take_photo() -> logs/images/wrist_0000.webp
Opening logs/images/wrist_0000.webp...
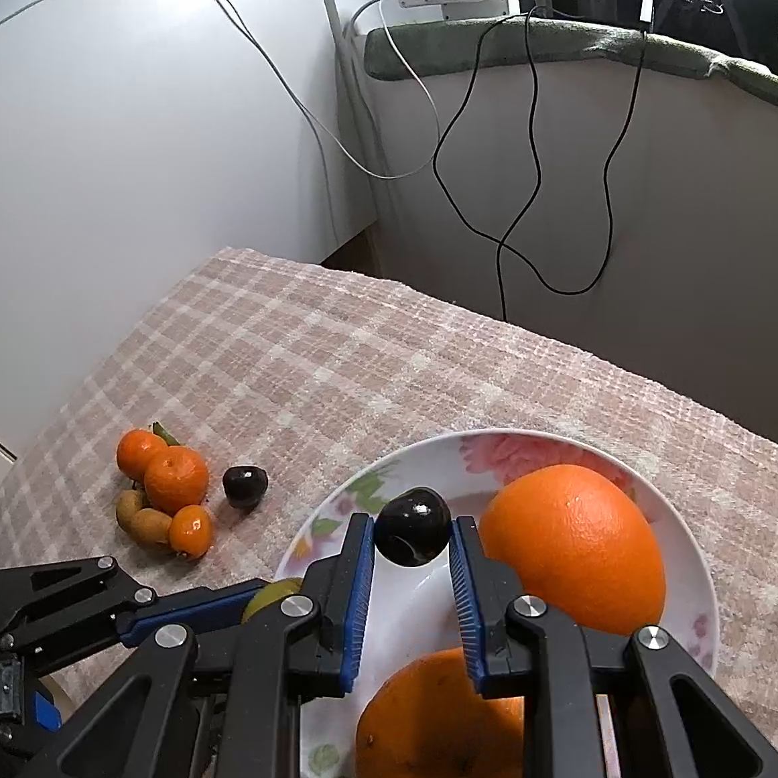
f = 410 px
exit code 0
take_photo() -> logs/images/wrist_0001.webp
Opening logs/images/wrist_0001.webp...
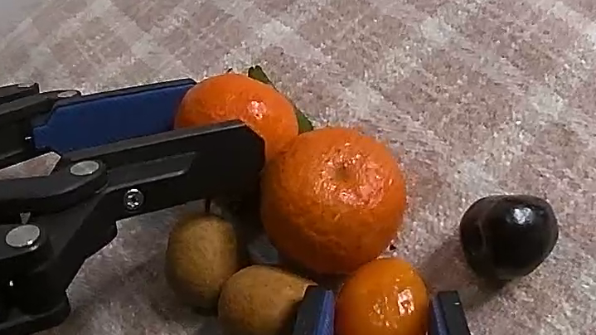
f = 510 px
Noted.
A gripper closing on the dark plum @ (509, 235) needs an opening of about 26 mm.
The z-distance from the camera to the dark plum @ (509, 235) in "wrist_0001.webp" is 122 mm.
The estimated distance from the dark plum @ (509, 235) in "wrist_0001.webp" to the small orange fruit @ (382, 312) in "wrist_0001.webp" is 36 mm.
